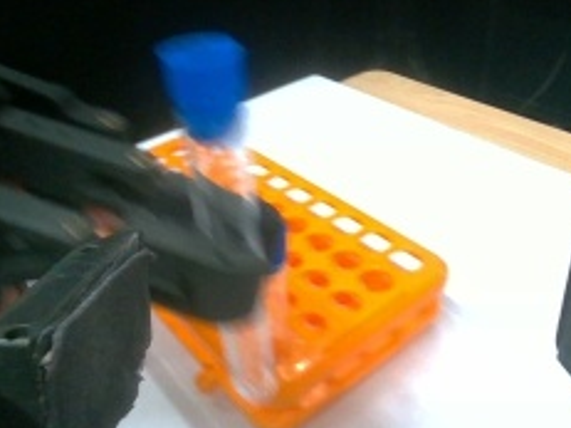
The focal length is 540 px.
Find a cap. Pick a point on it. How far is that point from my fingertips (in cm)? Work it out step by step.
Where the fingertips would meet: pixel (342, 265), depth: about 11.2 cm
Cap: pixel (201, 55), depth: about 10.6 cm
Forward = object depth - fingertip depth = 10.6 - 11.2 = -0.6 cm
Right of the fingertips: about -2.8 cm
Down from the fingertips: about -4.2 cm
Distance = sqrt(forward^2 + right^2 + down^2) = sqrt((-0.6)^2 + (-2.8)^2 + (-4.2)^2) = 5.1 cm
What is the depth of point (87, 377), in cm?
7.1
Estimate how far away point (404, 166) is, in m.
0.45
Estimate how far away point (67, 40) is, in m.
0.97
